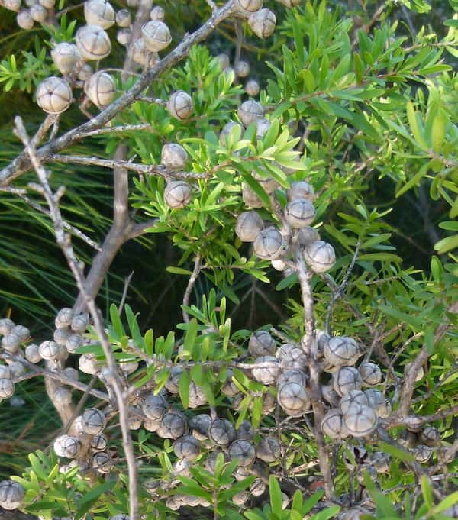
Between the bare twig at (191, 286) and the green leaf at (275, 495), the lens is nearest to the green leaf.
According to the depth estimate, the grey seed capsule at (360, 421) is 0.233 metres from the camera.
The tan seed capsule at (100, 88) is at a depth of 0.248 metres.
